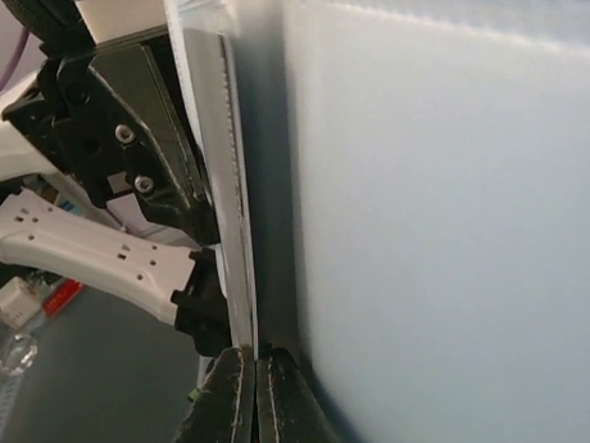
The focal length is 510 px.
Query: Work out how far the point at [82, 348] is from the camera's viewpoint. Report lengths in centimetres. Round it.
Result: 73 cm
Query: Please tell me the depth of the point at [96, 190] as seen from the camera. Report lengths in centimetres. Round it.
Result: 21 cm
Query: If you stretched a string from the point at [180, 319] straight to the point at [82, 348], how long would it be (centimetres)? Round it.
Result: 35 cm
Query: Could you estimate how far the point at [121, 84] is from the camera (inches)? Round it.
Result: 6 in
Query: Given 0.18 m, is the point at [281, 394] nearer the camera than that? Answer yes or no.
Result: yes
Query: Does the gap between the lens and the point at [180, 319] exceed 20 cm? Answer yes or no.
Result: yes
